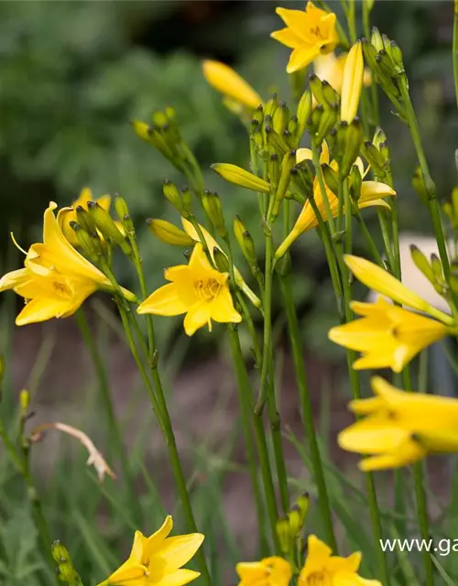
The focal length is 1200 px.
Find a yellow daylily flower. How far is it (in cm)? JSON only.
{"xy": [307, 211], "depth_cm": 84.5}
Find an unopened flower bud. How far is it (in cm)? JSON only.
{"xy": [282, 183], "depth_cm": 80.0}
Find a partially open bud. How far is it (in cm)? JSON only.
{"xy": [352, 82], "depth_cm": 86.5}
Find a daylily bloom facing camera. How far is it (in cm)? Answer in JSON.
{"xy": [194, 295], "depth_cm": 81.7}
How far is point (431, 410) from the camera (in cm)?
64.9
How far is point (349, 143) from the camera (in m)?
0.788
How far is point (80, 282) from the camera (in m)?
0.850
